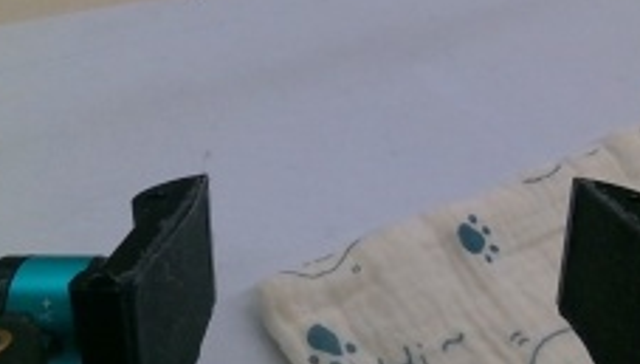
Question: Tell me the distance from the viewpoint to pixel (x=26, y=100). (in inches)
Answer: 8.3 in

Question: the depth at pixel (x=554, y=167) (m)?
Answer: 0.234 m

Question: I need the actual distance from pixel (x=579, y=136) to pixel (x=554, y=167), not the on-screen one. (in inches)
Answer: 1.0 in

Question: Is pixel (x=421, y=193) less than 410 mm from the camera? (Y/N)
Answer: Y

